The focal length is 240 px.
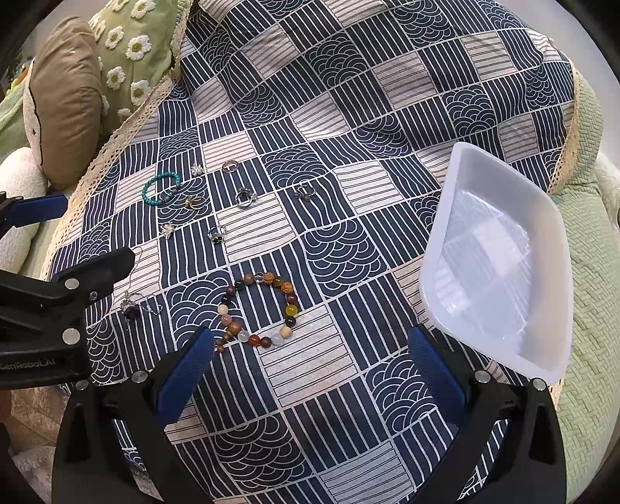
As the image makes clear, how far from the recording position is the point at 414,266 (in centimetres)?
23.7

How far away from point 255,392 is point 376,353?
0.367 feet

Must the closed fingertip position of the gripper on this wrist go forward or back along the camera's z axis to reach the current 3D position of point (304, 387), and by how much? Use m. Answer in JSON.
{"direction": "forward", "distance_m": 0.052}

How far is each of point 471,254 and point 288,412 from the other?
26.8 centimetres

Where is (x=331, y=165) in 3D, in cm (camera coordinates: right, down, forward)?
(3.1, -12.0, 29.3)

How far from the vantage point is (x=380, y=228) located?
25.6cm

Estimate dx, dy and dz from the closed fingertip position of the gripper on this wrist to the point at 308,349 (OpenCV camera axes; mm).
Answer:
(-1, 43, 67)

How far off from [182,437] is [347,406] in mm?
155

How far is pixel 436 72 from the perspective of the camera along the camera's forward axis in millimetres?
217

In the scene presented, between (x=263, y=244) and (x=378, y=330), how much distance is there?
14.0 centimetres

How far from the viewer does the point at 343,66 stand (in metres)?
0.256

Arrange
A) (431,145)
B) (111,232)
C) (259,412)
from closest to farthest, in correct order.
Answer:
(259,412)
(111,232)
(431,145)

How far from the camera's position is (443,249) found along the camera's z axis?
9.71 inches

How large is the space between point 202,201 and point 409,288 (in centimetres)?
25.4

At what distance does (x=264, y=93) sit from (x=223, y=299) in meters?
0.322

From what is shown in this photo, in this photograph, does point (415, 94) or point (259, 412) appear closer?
point (259, 412)

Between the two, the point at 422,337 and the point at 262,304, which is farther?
the point at 262,304

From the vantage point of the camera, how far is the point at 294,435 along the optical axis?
161mm

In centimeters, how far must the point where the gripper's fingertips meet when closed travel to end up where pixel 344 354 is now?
8.7

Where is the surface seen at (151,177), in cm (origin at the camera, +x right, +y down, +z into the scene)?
(-22.7, -11.7, 27.7)

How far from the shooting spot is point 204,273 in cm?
22.1

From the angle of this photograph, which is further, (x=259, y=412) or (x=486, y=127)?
(x=486, y=127)

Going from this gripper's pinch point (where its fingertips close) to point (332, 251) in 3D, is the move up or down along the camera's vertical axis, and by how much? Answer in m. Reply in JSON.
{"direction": "up", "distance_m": 0.043}

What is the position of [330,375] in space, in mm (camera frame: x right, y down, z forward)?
(20, 101, 186)

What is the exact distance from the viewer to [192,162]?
0.293 meters

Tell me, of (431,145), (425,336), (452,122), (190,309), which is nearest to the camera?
(425,336)

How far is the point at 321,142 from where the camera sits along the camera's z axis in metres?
0.317
